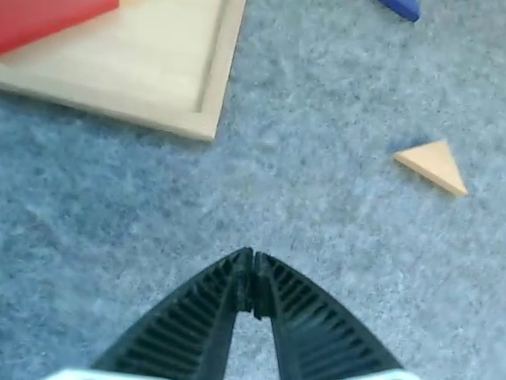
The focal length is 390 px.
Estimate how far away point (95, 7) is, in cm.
19.1
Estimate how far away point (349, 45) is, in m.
0.236
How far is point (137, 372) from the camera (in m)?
0.077
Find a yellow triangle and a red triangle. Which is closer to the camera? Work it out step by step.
Yellow triangle: pixel (431, 160), depth ≈ 22.5 cm
Red triangle: pixel (32, 6), depth ≈ 18.3 cm
Depths: 18.3 < 22.5
Answer: red triangle
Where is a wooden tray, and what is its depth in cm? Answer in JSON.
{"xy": [146, 63], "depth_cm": 20.0}
